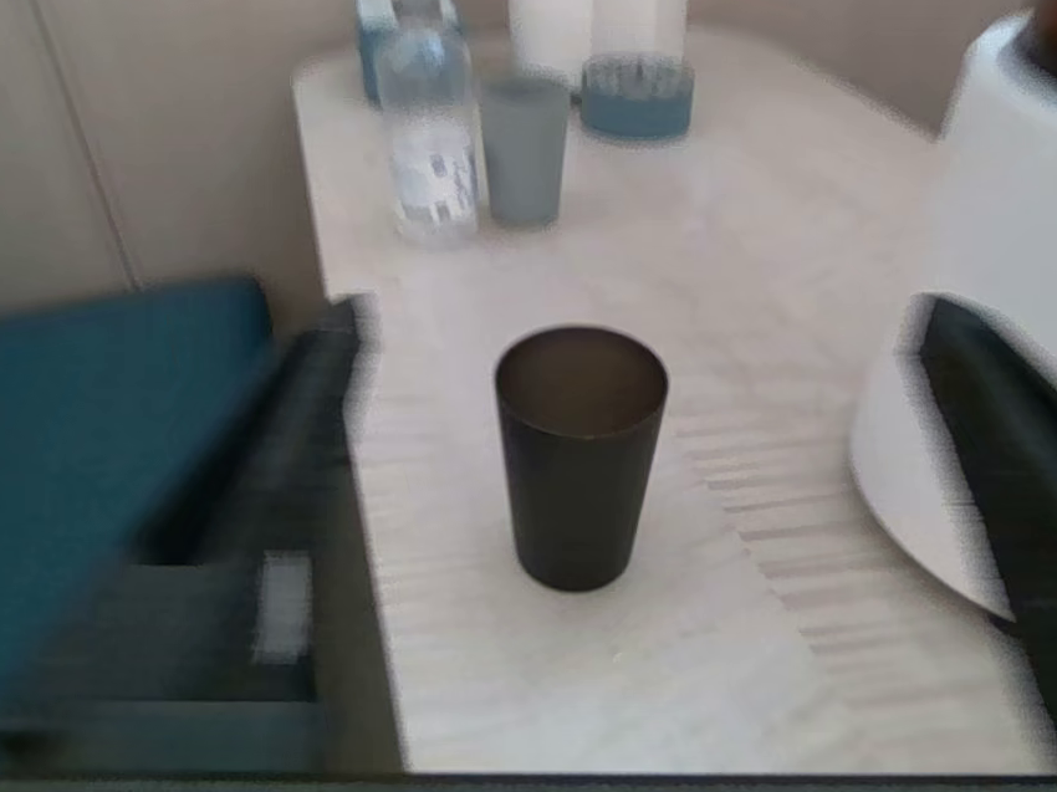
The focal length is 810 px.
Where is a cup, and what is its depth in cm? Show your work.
Location: (581, 379)
Edges: (538, 580), (593, 327)
Size in pixels = sqrt((593 - 538)^2 + (580 - 327)^2) = 259 px
Real size: about 12.5 cm
Depth = focal length * real size / size in pixels = 810 * 12.5 / 259 = 39.1 cm
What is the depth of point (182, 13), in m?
1.013
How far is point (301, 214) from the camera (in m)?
1.221
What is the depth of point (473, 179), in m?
0.659
